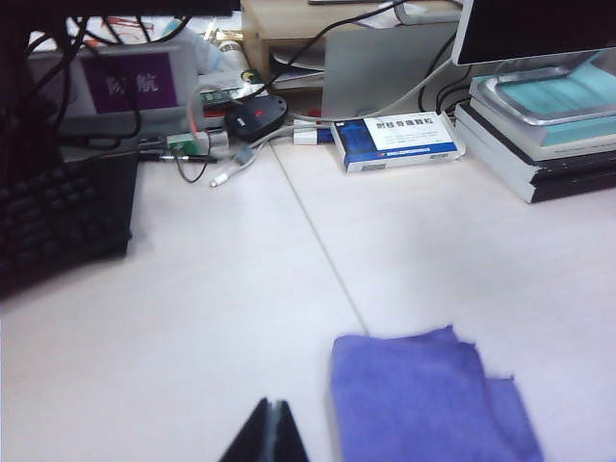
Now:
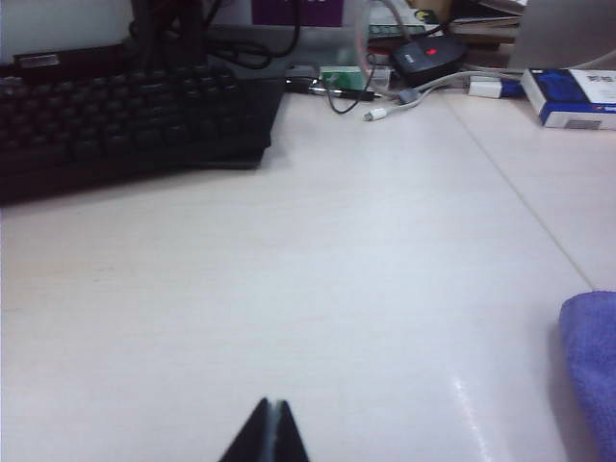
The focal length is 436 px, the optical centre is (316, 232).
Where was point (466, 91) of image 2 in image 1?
[292, 141]
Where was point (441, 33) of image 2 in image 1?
[266, 92]
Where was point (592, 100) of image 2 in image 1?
[378, 147]
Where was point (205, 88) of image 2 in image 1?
[66, 195]
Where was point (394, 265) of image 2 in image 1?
[234, 328]
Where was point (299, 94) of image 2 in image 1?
[153, 162]
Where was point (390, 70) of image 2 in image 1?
[226, 133]
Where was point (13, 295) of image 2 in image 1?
out of view
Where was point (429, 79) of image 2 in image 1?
[260, 136]
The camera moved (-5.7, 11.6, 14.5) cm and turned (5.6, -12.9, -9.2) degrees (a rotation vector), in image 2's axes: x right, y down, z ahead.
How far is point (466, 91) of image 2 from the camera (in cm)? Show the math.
In image 1: (292, 141)
Lens distortion: small
With the camera's turn undone = (292, 141) rotated by (-5.6, 12.9, 9.2) degrees = (402, 189)
Parallax in y = 189 - 91 = 98 px
Pixels from centre = 189 - 232 = -43 px
Depth = (focal length × move down - pixels from centre × move ahead) / parallax = (436 × 11.6 - (-43) × 14.5) / 98 = (5057.6 - (-623.5)) / 98 = 5681.1 / 98 = 58.0 cm
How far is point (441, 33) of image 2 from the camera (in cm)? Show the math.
In image 1: (266, 92)
Lens distortion: small
With the camera's turn undone = (266, 92) rotated by (-5.6, 12.9, 9.2) degrees = (383, 139)
Parallax in y = 139 - 33 = 106 px
Pixels from centre = 139 - 232 = -93 px
Depth = (focal length × move down - pixels from centre × move ahead) / parallax = (436 × 11.6 - (-93) × 14.5) / 106 = (5057.6 - (-1348.5)) / 106 = 6406.1 / 106 = 60.4 cm
